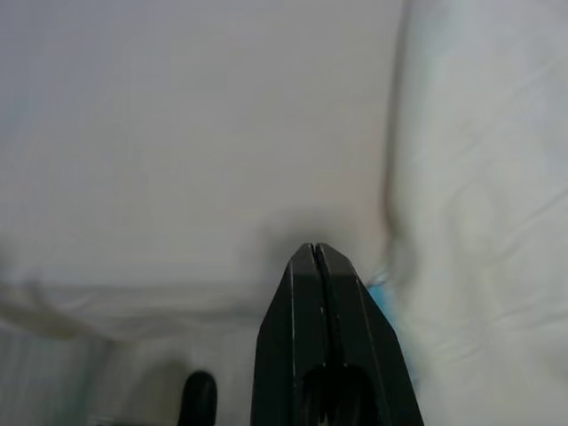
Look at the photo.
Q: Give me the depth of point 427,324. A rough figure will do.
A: Point 427,324 sits about 0.22 m away.
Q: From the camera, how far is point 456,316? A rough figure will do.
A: Roughly 0.22 m.
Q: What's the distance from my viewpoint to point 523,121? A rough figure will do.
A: It's about 0.24 m away.
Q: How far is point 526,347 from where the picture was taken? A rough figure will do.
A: Its depth is about 0.22 m.
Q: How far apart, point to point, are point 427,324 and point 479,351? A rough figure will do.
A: They're about 0.04 m apart.
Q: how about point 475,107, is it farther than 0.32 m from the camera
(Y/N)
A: N
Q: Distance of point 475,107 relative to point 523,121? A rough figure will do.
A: roughly 0.03 m
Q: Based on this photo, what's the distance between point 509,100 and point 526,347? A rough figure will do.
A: I get 0.16 m.
